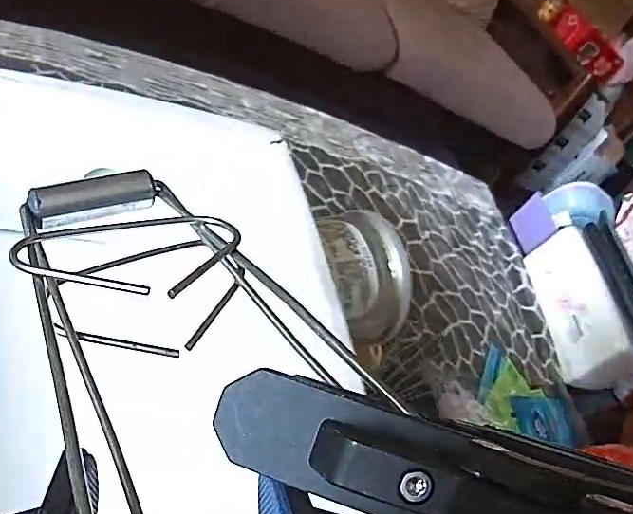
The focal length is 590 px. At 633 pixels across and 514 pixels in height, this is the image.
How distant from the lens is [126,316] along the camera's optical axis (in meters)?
0.30

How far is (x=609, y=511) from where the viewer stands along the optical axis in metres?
0.07

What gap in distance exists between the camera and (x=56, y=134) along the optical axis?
246 millimetres

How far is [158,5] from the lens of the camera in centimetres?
89.0

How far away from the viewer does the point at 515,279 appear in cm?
66.0

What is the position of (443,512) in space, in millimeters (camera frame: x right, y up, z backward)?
(20, -36, -78)

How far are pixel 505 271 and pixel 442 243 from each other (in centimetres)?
11.3

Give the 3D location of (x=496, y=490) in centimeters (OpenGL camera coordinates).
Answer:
(2.7, -3.2, -7.7)

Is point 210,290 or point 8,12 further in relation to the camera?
point 8,12

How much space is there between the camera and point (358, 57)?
3.624ft

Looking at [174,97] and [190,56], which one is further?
[190,56]

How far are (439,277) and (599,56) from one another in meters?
1.96

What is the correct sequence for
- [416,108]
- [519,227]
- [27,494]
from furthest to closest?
[416,108] > [519,227] > [27,494]

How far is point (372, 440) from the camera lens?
88mm

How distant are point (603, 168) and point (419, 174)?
75.62 inches

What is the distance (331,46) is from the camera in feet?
3.50

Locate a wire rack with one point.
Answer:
(106, 441)

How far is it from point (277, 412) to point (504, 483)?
0.04m
